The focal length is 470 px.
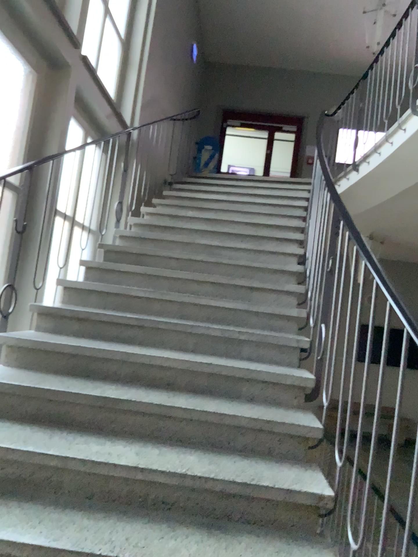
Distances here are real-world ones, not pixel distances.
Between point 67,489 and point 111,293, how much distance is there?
58.9 inches

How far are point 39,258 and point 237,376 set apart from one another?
134 centimetres

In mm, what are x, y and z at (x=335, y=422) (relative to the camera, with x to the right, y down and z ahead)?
(507, 598, 1865)

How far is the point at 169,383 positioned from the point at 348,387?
3.02 feet

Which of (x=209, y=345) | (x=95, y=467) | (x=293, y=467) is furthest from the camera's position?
(x=209, y=345)

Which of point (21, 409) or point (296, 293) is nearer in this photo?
point (21, 409)

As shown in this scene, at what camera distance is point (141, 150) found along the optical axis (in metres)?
4.72

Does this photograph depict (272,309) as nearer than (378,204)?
Yes

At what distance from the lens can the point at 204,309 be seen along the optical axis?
295 centimetres

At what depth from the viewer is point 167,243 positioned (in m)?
3.87

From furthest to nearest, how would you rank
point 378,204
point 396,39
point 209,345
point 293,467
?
1. point 378,204
2. point 396,39
3. point 209,345
4. point 293,467

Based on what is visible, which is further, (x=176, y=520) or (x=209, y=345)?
(x=209, y=345)

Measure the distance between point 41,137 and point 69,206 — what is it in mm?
577

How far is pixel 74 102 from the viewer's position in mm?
3770

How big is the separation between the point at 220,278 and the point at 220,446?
155 centimetres

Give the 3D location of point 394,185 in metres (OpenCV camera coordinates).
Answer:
(1.79, -0.84, 4.50)

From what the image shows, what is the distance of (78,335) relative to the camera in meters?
2.62

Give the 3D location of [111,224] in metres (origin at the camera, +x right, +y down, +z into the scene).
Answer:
(-0.83, -0.41, 3.97)

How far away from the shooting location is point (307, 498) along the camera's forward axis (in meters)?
1.68

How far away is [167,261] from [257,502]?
84.1 inches

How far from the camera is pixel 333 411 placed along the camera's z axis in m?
1.94

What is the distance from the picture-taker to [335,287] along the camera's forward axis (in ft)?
6.84

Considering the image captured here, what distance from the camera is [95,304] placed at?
297cm
